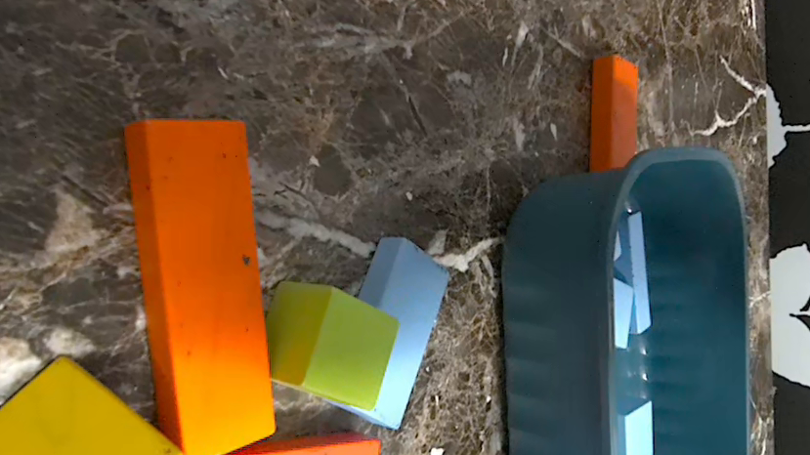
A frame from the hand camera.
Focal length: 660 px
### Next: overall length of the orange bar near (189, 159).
3.4 inches

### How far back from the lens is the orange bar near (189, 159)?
7.0 inches

